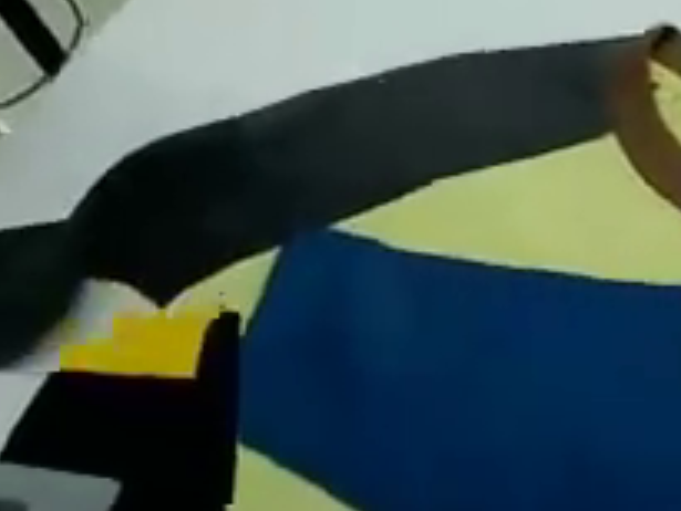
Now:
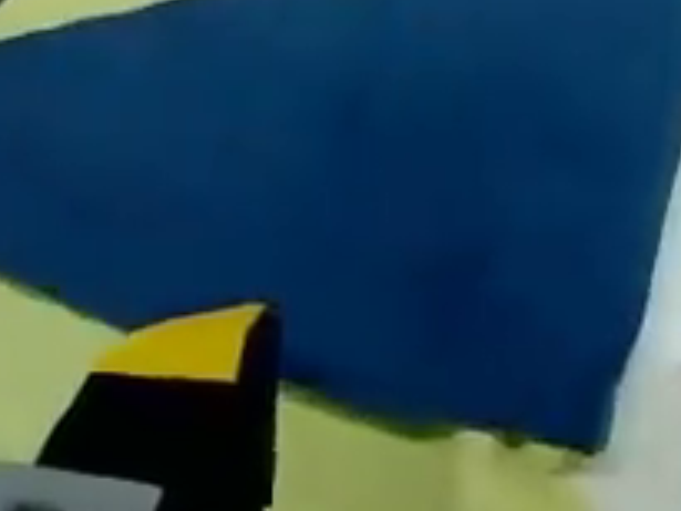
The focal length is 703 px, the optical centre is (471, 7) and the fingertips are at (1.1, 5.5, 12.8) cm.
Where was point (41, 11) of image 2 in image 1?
[477, 236]
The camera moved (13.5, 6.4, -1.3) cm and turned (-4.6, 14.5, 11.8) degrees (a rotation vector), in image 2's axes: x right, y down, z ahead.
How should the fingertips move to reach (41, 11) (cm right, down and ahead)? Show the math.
Same point in image 1: (477, 236)
Lens distortion: too large to triangulate
Estimated depth ≈ 25.3 cm
Right of the camera ≈ -17.9 cm
Down from the camera ≈ 0.2 cm
Offset = (right, down, depth) - fingertips = (-17.9, 0.2, 25.3) - (1.1, 5.5, 12.8) = (-19.0, -5.3, 12.5) cm
Between the fingers? no
